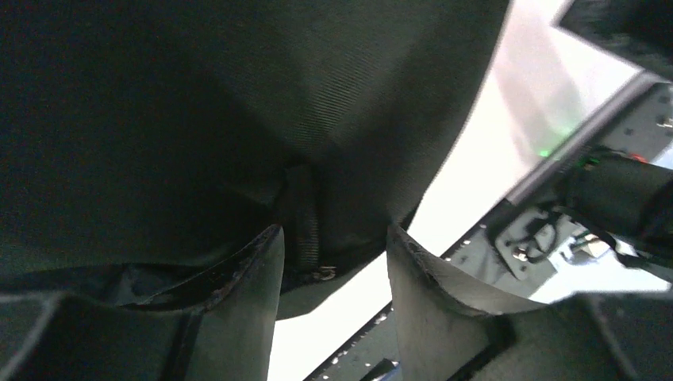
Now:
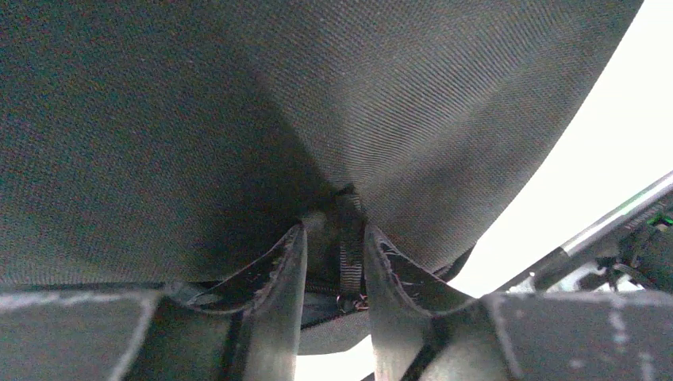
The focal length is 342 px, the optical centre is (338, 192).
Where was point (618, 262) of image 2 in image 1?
[557, 204]
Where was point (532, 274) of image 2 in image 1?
[484, 226]
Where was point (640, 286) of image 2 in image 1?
[578, 224]
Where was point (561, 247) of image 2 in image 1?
[506, 198]
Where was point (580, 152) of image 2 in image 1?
[507, 105]
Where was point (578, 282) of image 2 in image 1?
[525, 228]
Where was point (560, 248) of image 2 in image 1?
[505, 199]
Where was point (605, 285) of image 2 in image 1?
[548, 227]
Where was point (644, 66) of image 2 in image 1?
[550, 20]
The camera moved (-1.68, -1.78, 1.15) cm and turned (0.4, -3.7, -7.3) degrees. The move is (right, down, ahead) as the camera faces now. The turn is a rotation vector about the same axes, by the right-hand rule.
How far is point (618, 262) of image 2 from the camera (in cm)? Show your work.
In image 1: (557, 204)
Lens distortion: small
With the camera's turn undone = (557, 204) rotated by (-0.4, 3.7, 7.3) degrees = (586, 237)
Parallax in x = 586 − 618 = -32 px
Pixels from centre = 586 − 338 = 248 px
Depth = (focal length × move right − pixels from centre × move ahead) / parallax = (342 × (-1.68) − 248 × 1.15) / (-32) = (-574.56 − 285.2) / (-32) = -859.76 / (-32) = 26.9 cm
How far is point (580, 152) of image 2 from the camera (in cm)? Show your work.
In image 1: (507, 105)
Lens distortion: small
With the camera's turn undone = (507, 105) rotated by (-0.4, 3.7, 7.3) degrees = (545, 129)
Parallax in x = 545 − 580 = -35 px
Pixels from centre = 545 − 338 = 207 px
Depth = (focal length × move right − pixels from centre × move ahead) / parallax = (342 × (-1.68) − 207 × 1.15) / (-35) = (-574.56 − 238.05) / (-35) = -812.61 / (-35) = 23.2 cm
